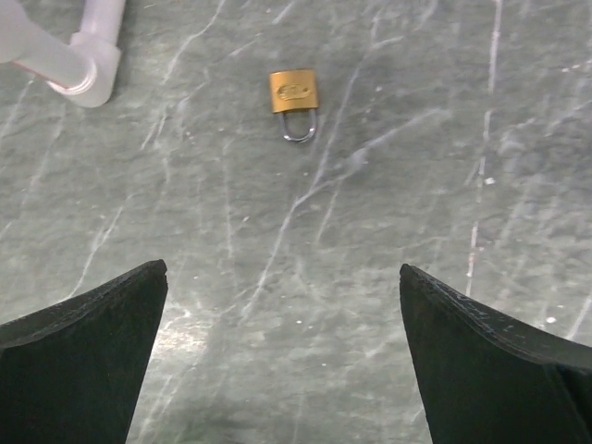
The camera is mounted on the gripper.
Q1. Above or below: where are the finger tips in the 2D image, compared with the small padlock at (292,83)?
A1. below

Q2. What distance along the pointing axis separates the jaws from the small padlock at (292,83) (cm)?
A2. 21.0

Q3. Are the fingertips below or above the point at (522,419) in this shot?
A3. above

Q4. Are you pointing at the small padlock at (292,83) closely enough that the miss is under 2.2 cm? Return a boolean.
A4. false

